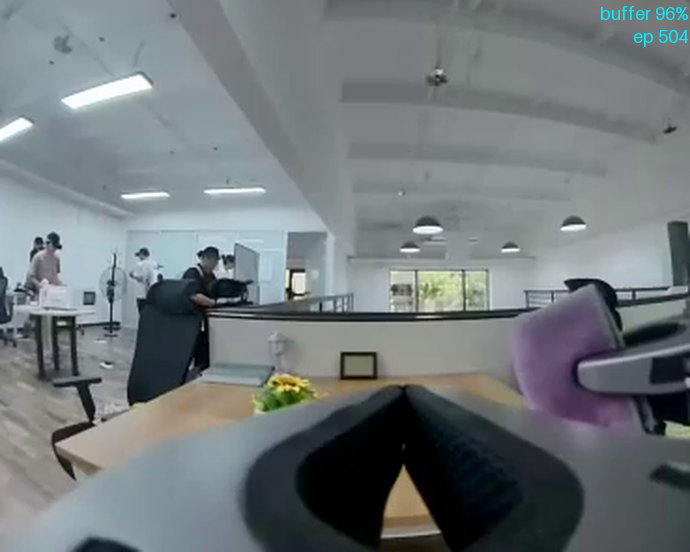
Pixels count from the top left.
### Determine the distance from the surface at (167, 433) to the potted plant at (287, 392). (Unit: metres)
~0.33 m

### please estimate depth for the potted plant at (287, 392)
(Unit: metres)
0.65 m.

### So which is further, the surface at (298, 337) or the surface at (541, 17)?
The surface at (541, 17) is further away.

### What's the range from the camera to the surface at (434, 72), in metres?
Close to 1.90 m.

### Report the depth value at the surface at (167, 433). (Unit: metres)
Estimated at 0.63 m.

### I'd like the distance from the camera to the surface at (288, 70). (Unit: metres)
Close to 1.65 m.

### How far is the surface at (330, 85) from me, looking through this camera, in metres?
It's roughly 3.05 m from the lens.

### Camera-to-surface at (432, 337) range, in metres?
Its depth is about 1.16 m.

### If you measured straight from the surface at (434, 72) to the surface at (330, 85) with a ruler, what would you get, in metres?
I'd say 1.62 m.

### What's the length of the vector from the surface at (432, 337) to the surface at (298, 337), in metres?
Best guess: 0.57 m.

